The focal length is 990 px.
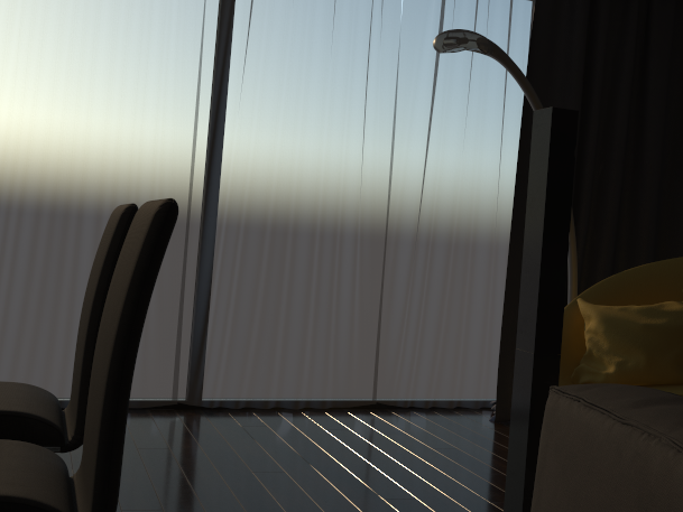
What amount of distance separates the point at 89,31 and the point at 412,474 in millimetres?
2589

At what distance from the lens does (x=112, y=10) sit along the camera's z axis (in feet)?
15.7

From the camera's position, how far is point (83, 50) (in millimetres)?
4776

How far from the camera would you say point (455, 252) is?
5626 mm

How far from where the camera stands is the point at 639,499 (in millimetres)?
1491

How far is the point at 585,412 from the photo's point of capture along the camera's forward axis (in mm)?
1781

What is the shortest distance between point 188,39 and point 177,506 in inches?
99.9

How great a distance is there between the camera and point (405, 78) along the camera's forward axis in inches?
214

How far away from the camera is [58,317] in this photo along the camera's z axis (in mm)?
4799

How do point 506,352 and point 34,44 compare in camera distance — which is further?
point 506,352

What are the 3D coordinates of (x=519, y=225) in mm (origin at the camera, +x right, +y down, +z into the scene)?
(976, -165, 5339)

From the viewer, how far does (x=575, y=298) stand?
4.34m

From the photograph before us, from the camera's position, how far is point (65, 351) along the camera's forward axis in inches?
191

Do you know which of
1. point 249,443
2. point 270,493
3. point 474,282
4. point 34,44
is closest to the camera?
point 270,493

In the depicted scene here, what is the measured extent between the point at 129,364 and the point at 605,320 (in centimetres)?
277

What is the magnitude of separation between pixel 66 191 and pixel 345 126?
148 centimetres

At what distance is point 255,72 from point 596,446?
375 cm

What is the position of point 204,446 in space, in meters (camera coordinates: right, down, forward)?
(-0.57, 0.80, 4.27)

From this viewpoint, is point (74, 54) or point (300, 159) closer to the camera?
point (74, 54)

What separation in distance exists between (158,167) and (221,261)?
0.57 metres

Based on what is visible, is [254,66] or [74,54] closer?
[74,54]

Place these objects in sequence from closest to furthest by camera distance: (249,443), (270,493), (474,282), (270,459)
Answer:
1. (270,493)
2. (270,459)
3. (249,443)
4. (474,282)

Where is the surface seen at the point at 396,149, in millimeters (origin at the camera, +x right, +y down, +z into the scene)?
(305, -589, 5425)
